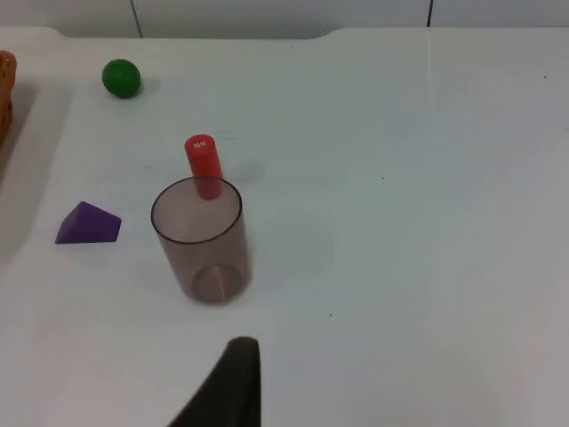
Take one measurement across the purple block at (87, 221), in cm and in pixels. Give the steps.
Actual size ≈ 3.7 cm
Edges: (87, 203), (88, 242)
Size in pixels = √((88 − 87)² + (242 − 203)²) = 39 px
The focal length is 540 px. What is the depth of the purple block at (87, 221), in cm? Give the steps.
Depth = focal length × actual size / size in pixels = 540 × 3.7 / 39 = 51.2 cm
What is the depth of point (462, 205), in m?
0.518
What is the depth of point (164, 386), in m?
0.416
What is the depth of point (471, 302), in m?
0.446
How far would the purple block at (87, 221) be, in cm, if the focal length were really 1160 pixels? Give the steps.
Depth = focal length × actual size / size in pixels = 1160 × 3.7 / 39 = 110.1 cm
